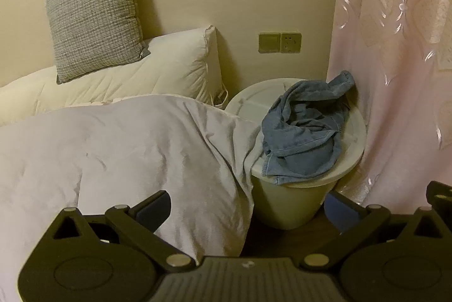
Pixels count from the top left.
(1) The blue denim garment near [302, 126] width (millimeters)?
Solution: My estimate is 211 millimeters.
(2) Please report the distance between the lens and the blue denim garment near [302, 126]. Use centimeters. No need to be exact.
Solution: Roughly 65 centimeters from the viewpoint.
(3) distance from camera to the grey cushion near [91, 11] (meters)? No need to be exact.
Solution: Maybe 0.56 meters.
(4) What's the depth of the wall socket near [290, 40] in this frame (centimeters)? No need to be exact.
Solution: Its depth is about 88 centimeters.
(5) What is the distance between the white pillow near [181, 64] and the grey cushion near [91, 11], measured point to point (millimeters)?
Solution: Somewhere around 376 millimeters.
